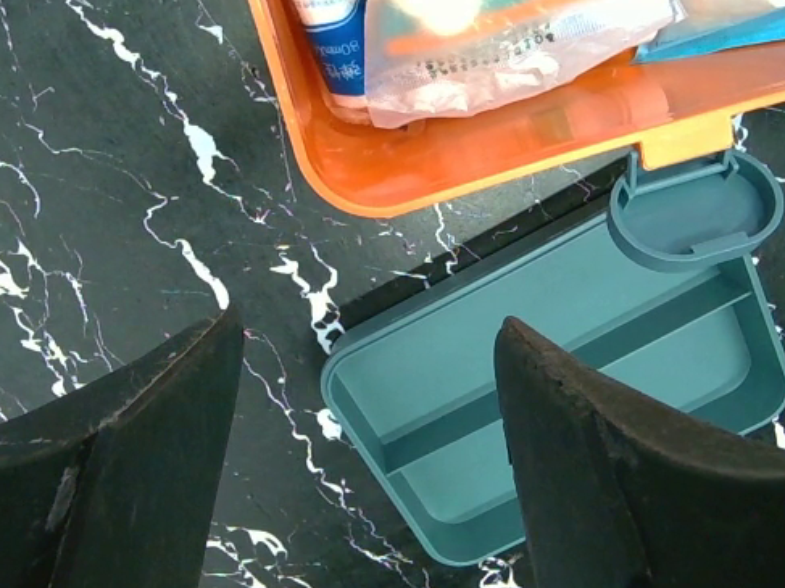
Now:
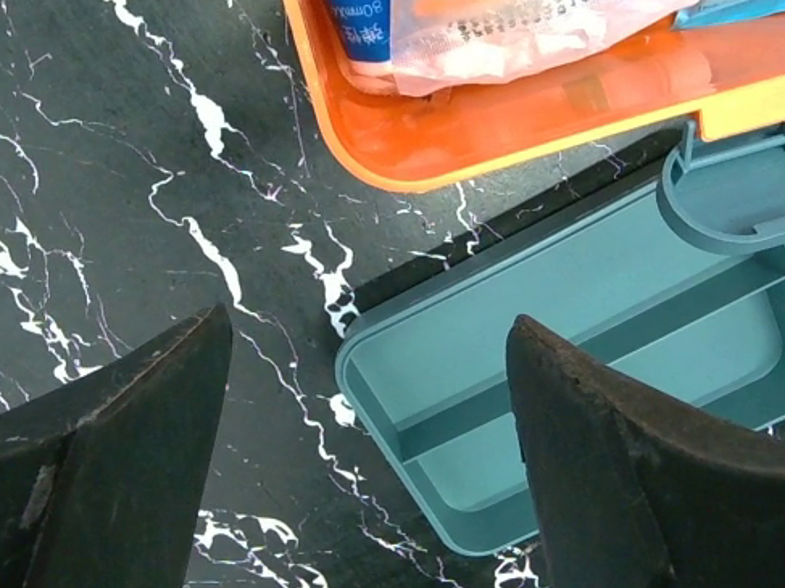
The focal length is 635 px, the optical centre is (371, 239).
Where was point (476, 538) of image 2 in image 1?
[460, 549]
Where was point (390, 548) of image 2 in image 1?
[377, 560]
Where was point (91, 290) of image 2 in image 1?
[88, 309]
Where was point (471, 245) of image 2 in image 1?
[450, 265]
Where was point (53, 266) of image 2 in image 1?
[53, 286]
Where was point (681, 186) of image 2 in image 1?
[628, 210]
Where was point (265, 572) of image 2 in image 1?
[255, 584]
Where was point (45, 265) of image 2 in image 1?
[45, 285]
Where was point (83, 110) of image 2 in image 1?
[82, 139]
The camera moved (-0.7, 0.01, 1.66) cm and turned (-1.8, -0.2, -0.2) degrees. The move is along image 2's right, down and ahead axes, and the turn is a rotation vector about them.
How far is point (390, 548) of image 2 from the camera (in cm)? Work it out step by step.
In image 1: (377, 560)
Lens distortion: small
With the camera's turn undone = (377, 560) rotated by (1.8, 0.2, 0.2) degrees = (378, 535)
Disparity in y = 535 - 548 = -13 px
Pixels from centre = 535 - 239 = 296 px
Depth = (focal length * move down - pixels from centre * move ahead) / disparity = (635 * 0.01 - 296 * 1.66) / (-13) = (6.35 - 491.36) / (-13) = -485.01 / (-13) = 37.3 cm
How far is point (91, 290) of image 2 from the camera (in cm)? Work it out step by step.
In image 1: (88, 309)
Lens distortion: small
With the camera's turn undone = (88, 309) rotated by (1.8, 0.2, 0.2) degrees = (91, 288)
Disparity in y = 288 - 290 = -2 px, too small to triangulate
Estimated depth: about 30.0 cm
